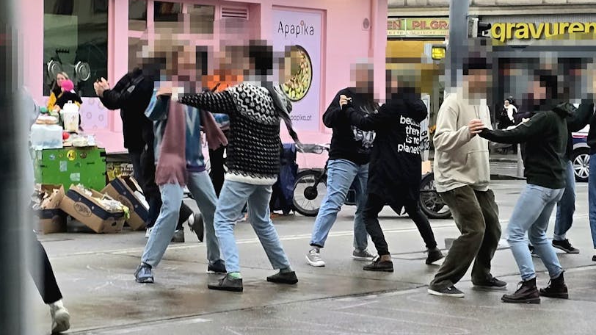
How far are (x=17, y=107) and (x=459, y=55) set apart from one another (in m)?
8.62

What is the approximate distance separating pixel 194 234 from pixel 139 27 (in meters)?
6.91

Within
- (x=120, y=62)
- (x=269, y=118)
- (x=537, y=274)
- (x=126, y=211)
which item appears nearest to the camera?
(x=269, y=118)

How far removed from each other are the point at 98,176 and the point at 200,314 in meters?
6.50

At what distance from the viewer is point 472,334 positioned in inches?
371

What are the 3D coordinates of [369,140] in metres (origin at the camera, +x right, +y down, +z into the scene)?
(0.63, -0.23, 13.25)

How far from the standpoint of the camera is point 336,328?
9.56 m

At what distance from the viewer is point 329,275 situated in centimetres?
1234

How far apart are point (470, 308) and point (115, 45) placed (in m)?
11.7

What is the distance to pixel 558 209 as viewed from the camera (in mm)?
13923

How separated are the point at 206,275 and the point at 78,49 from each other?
954 centimetres

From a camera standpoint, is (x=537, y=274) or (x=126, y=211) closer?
(x=537, y=274)

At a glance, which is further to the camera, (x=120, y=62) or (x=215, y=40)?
(x=120, y=62)

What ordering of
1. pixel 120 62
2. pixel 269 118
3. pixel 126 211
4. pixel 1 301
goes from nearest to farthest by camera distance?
pixel 1 301 → pixel 269 118 → pixel 126 211 → pixel 120 62

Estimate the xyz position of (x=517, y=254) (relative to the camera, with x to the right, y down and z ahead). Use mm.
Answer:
(1579, 627, 10854)

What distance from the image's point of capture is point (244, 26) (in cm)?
1178

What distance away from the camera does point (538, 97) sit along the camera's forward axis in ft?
36.8

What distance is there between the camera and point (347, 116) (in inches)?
505

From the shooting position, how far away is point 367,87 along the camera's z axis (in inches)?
513

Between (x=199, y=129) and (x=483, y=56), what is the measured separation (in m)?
2.19

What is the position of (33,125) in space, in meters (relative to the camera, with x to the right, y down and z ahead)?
(-2.74, -0.43, 15.88)

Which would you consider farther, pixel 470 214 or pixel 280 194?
pixel 280 194

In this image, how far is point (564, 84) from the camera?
11.3m
